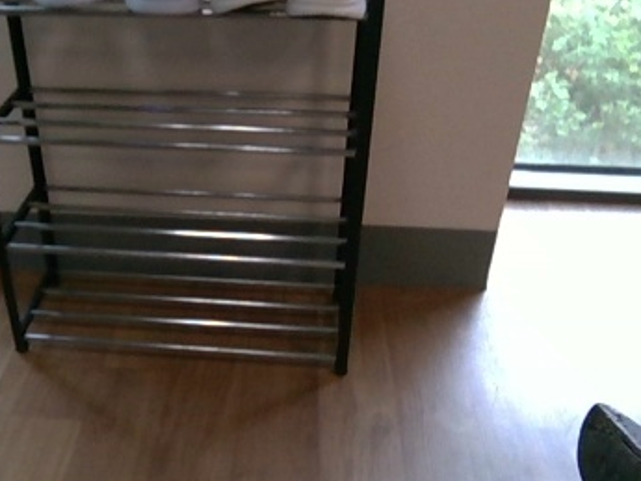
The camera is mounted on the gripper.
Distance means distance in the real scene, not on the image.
Can you measure pixel (64,247) to pixel (84,376)?
26.1cm
Let me know whether pixel (64,247) is farther from the camera than 49cm. Write 1 for yes and 0 for no.
1
Between pixel (259,351) and pixel (378,361), what's the distance?
17.8cm
what depth is pixel (259,351) at
109.8cm
Has pixel (378,361) got more than 150cm of space between it and the camera? Write 1 for yes and 0 for no.
0
